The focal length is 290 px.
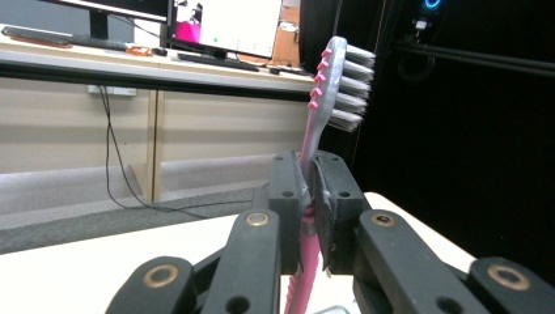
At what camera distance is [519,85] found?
1009 mm

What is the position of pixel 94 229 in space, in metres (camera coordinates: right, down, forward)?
(-0.815, 0.323, 1.256)

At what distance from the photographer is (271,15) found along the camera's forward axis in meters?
1.723

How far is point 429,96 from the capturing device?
1.288 meters

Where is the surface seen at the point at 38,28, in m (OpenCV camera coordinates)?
(-1.171, -0.633, 1.382)

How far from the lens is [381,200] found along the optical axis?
0.641 metres

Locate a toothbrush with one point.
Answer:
(323, 124)

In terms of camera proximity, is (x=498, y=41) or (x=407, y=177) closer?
(x=498, y=41)

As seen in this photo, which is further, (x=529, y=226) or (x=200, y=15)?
(x=200, y=15)

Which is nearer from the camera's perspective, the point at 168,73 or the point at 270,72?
the point at 168,73

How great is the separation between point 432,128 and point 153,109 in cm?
126.9

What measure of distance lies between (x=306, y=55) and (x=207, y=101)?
1025 millimetres

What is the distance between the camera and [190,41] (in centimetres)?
154.1

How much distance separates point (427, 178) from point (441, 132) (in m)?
0.219

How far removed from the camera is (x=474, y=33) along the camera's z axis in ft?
3.700

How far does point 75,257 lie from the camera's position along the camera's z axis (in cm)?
33.6

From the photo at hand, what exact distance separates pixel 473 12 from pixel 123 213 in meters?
1.781

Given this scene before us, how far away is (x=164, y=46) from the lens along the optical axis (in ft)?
5.206
